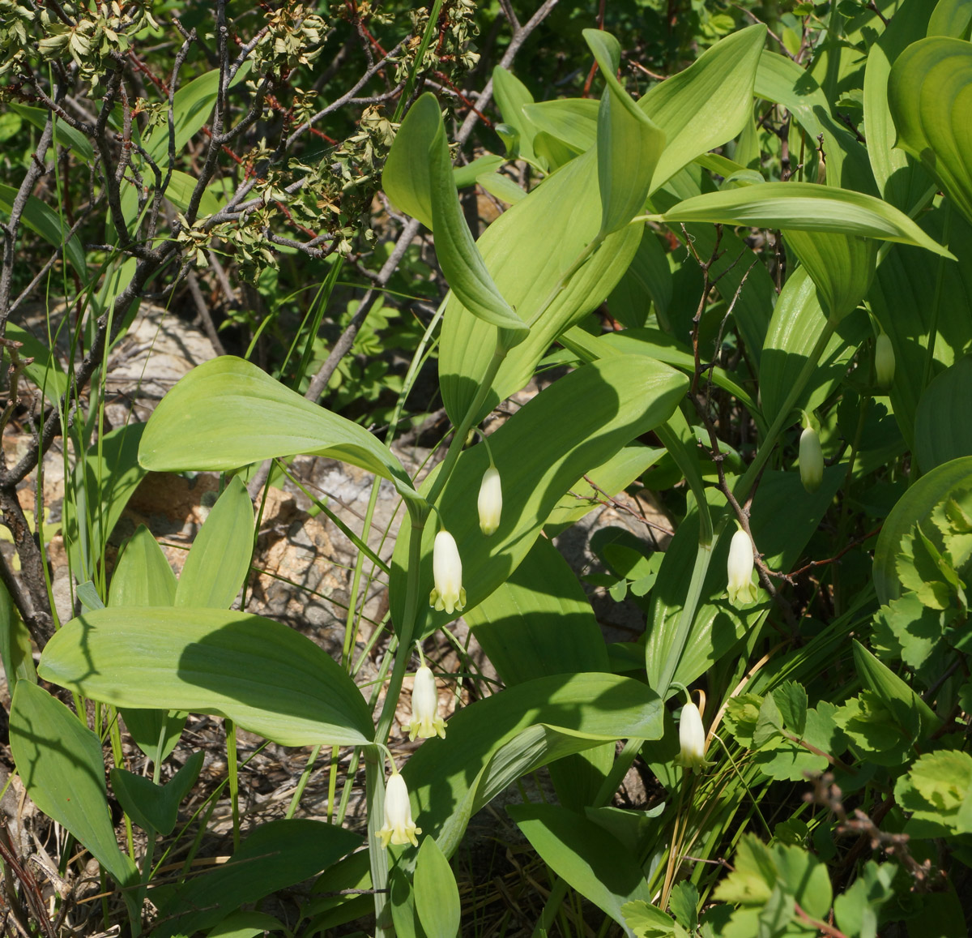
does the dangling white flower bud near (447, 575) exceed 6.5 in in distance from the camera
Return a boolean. True
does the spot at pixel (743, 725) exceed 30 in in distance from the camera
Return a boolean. False
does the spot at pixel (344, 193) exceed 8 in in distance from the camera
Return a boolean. True
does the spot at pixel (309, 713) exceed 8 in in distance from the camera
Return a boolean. True
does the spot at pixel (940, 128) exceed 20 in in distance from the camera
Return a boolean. False
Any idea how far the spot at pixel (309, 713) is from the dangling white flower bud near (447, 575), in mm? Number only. 61
